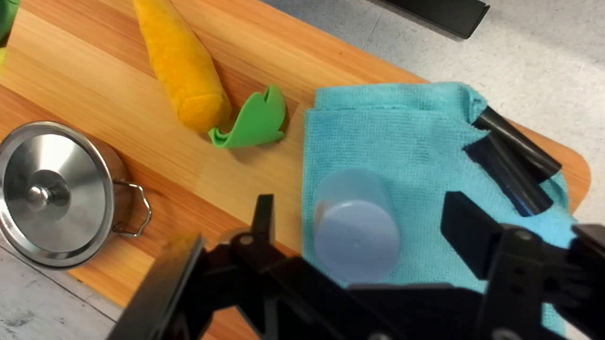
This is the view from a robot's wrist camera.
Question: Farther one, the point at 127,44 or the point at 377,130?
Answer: point at 127,44

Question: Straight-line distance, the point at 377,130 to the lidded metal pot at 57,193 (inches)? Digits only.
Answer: 8.5

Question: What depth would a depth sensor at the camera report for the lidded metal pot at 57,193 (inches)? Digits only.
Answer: 9.1

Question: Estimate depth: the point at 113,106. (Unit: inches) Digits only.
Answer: 10.1

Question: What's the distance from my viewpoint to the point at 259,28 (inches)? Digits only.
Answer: 9.0

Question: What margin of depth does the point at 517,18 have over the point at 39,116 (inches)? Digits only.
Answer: 17.3

